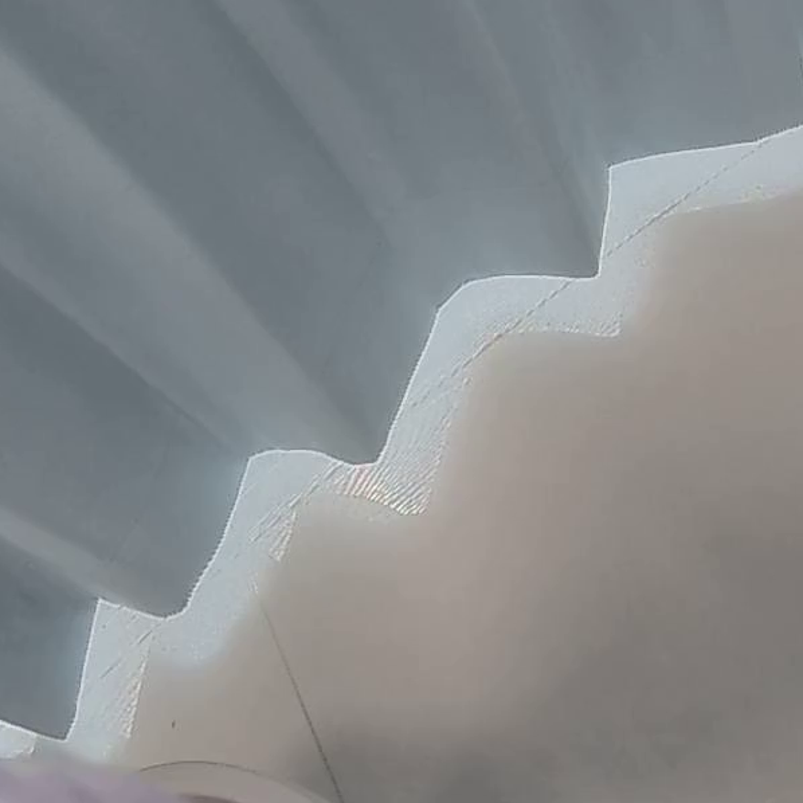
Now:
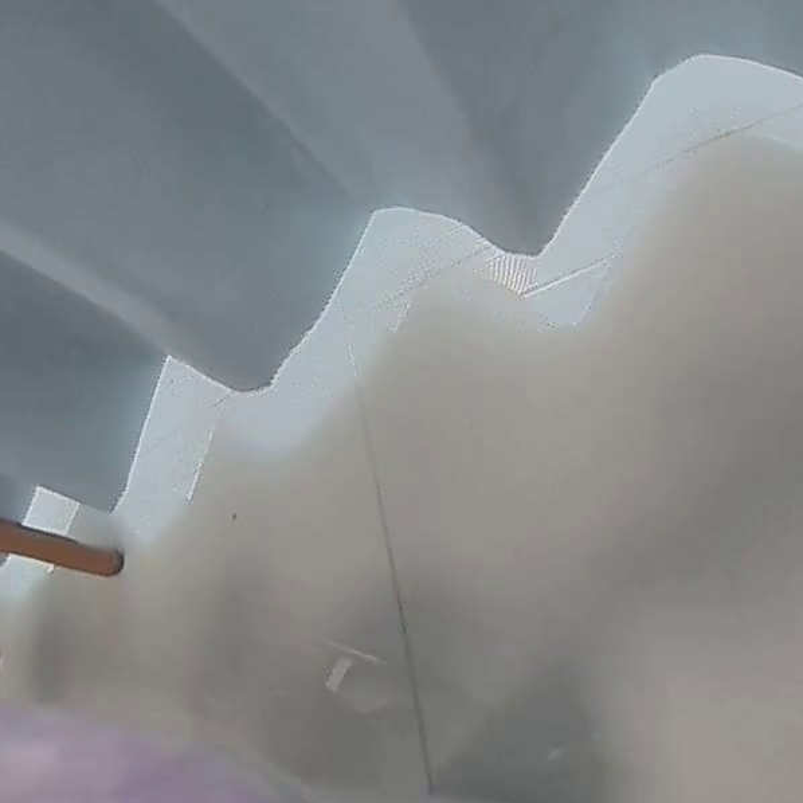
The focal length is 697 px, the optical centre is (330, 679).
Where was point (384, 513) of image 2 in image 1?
[299, 689]
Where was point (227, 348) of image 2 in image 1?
[147, 579]
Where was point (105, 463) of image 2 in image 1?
[55, 697]
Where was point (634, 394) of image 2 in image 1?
[472, 544]
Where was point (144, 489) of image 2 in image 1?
[90, 719]
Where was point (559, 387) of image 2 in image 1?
[415, 555]
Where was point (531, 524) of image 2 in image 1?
[416, 663]
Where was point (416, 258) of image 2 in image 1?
[287, 488]
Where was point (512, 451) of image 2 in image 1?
[389, 613]
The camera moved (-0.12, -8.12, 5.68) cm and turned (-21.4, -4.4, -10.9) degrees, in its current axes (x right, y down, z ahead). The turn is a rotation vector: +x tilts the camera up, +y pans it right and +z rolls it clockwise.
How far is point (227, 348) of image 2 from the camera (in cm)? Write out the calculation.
In image 1: (147, 579)
Lens distortion: too large to triangulate
Depth by eye ≈ 44.0 cm
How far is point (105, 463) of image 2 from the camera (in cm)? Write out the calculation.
In image 1: (55, 697)
Lens distortion: too large to triangulate
Depth by eye ≈ 57.2 cm
